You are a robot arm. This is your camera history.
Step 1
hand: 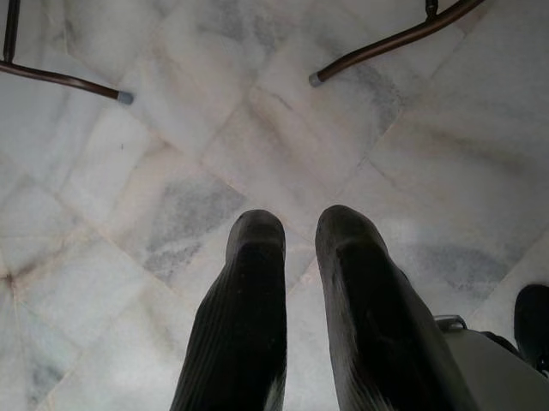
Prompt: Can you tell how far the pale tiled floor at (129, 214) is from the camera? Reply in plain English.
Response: The pale tiled floor at (129, 214) appears at a camera distance of 71.0 centimeters.

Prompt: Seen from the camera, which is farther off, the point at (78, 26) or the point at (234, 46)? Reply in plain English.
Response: Comparing the point at (234, 46) and the point at (78, 26), the more distant object is the point at (78, 26).

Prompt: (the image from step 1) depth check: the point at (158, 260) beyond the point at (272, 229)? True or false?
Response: true

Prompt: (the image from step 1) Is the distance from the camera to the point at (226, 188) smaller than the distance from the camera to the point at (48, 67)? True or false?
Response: true

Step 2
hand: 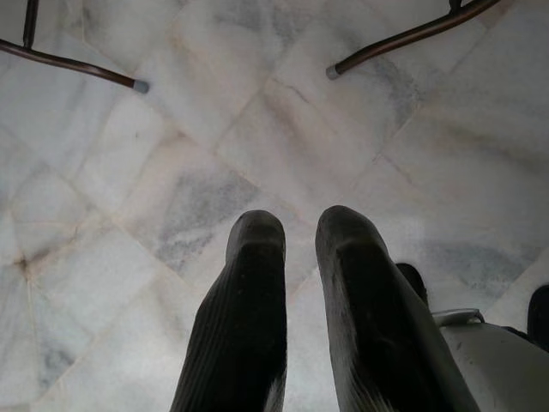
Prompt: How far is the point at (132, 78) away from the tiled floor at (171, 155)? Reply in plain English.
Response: The segment joining the point at (132, 78) and the tiled floor at (171, 155) has a length of 20.3 centimeters.

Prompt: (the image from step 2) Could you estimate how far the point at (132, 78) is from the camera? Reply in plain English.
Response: From where the picture was taken, the point at (132, 78) is about 75.2 centimeters away.

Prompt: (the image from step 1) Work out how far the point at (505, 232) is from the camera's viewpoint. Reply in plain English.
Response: The point at (505, 232) lies at roughly 57.4 centimeters from the camera.

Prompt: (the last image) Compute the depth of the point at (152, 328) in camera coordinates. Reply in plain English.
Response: The distance between the lens and the point at (152, 328) is 68.9 centimeters.

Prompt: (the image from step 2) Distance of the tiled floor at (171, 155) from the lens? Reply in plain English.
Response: The range from the camera to the tiled floor at (171, 155) is 71.0 centimeters.

